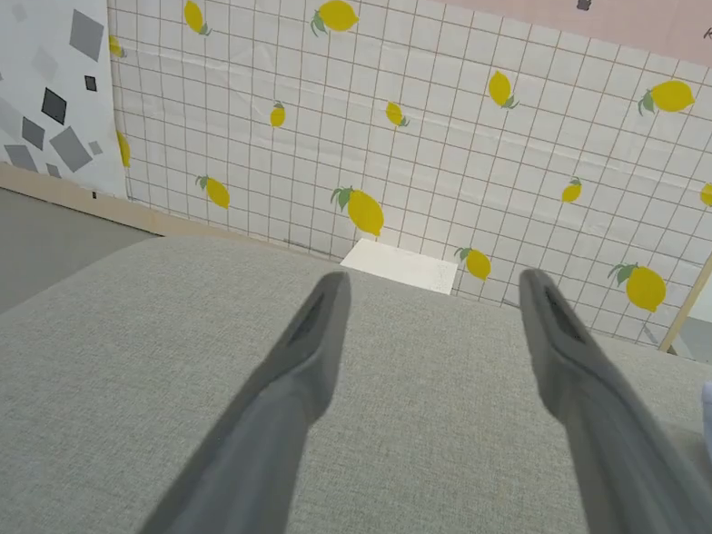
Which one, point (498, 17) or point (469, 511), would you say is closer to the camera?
point (469, 511)

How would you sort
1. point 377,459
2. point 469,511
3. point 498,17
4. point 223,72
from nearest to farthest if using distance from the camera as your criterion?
point 469,511 < point 377,459 < point 498,17 < point 223,72

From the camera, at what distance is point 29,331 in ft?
1.085

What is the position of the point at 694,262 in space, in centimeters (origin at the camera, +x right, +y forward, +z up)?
(64.6, 76.5, 0.9)

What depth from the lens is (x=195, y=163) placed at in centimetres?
102.0

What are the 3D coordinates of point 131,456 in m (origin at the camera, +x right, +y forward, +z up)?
(-0.114, 0.243, -0.097)

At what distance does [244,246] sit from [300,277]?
89mm

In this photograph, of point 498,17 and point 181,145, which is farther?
point 181,145

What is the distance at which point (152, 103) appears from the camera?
0.979 m

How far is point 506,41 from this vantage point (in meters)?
0.712

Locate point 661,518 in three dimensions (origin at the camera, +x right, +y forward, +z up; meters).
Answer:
(0.039, 0.052, -0.032)

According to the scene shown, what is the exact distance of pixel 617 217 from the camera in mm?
780

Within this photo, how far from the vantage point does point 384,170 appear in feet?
2.911

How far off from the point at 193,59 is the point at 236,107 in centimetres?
11.8

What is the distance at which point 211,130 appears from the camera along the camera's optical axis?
0.967 meters

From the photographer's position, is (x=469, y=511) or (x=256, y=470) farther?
(x=469, y=511)

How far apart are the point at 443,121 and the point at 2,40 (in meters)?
0.971

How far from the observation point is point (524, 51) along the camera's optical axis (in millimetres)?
710

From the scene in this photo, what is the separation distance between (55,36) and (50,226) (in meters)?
0.434

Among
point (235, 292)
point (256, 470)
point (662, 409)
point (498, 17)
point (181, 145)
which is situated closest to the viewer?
point (256, 470)

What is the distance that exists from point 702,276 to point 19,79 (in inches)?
59.27

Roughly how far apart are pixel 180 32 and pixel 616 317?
104.5 centimetres

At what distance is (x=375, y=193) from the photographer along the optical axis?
0.917 metres
